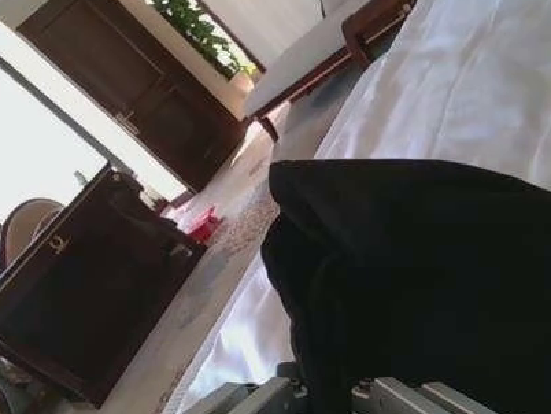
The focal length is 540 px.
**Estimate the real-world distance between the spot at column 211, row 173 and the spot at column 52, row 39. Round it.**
Somewhere around 1.77 m.

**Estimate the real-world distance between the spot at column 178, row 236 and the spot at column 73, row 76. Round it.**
Somewhere around 2.12 m.

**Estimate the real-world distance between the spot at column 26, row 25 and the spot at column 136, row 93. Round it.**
Somewhere around 1.01 m.

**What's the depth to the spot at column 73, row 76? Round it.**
4.79 m, roughly.

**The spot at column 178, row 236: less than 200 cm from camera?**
No

